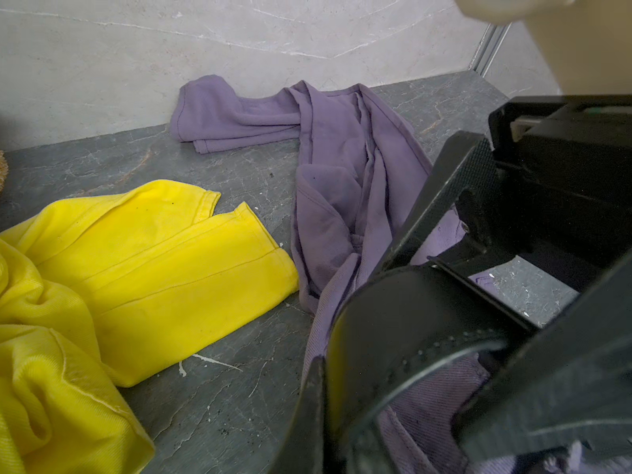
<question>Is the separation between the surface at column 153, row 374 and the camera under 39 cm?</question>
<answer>yes</answer>
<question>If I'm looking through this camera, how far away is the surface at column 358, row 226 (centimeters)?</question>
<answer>approx. 36.8 cm</answer>
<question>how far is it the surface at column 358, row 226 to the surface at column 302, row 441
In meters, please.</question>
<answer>approx. 0.315 m</answer>
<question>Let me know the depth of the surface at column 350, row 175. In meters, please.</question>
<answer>approx. 0.392 m</answer>
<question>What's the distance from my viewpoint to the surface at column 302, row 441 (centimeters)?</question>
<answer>approx. 6.5 cm</answer>
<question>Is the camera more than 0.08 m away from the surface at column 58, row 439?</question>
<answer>yes</answer>
